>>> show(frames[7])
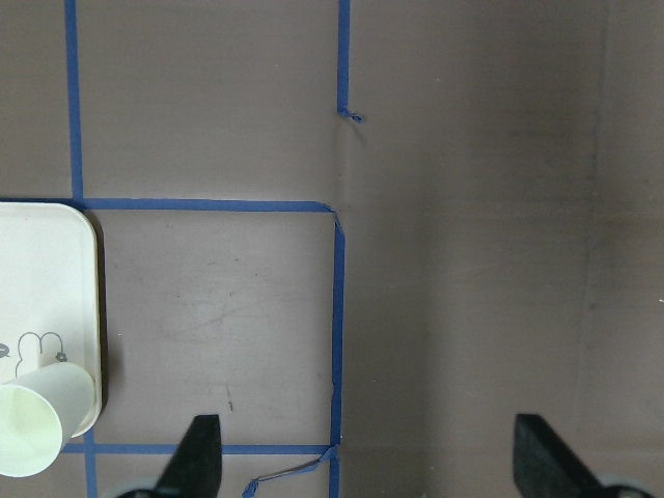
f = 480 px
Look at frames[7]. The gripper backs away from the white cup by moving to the right.
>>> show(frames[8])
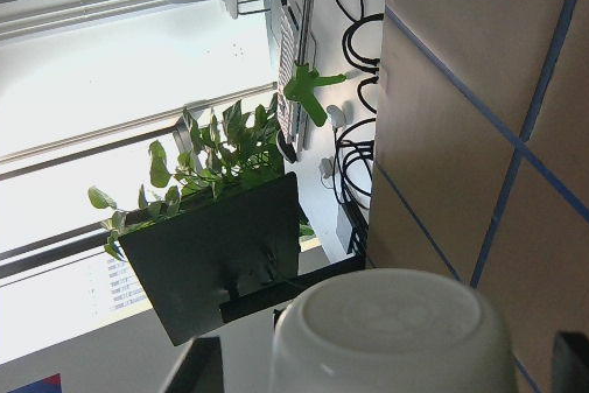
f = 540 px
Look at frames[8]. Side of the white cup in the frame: right.
